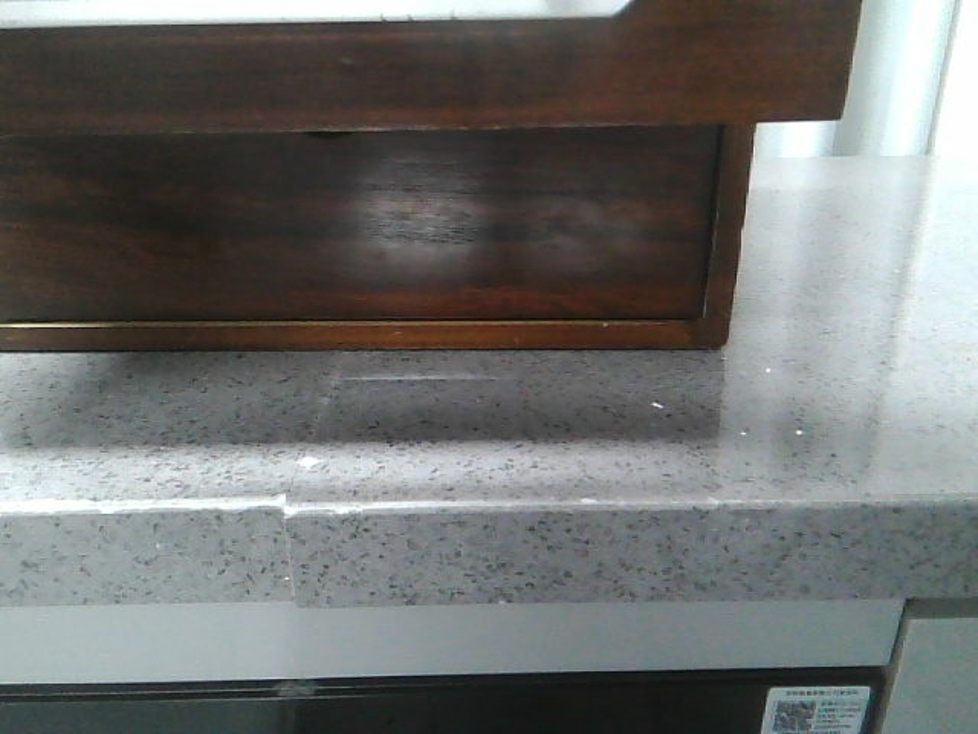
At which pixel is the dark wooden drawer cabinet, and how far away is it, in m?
(152, 202), 0.322 m
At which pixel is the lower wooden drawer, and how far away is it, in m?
(500, 225), 0.327 m
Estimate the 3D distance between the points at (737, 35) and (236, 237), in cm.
21.9
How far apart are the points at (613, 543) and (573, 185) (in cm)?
15.4
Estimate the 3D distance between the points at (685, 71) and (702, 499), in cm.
12.8
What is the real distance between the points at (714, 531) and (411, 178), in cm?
18.6
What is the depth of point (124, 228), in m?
0.325
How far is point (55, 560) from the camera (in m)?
0.245
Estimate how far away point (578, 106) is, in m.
0.208
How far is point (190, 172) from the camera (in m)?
0.317
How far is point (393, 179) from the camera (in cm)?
31.9
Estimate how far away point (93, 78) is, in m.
0.201
